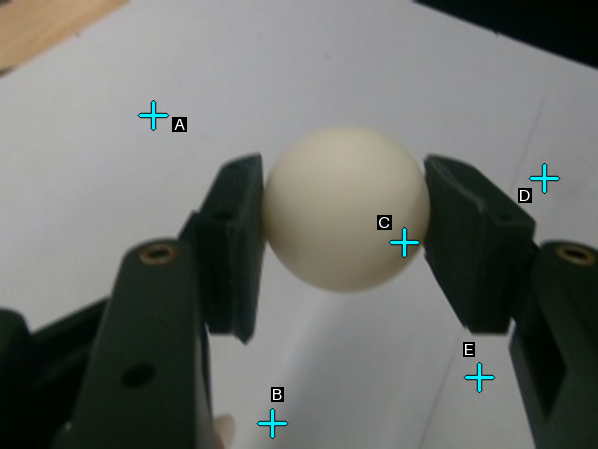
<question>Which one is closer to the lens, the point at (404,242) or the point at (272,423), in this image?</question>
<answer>The point at (404,242).</answer>
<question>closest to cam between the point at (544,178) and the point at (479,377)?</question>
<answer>The point at (479,377).</answer>
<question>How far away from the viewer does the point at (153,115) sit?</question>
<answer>Approximately 24.5 centimetres.</answer>
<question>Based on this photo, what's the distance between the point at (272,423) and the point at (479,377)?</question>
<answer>Approximately 9.0 centimetres.</answer>
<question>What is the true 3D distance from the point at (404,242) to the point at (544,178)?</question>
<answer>Approximately 20.2 centimetres.</answer>
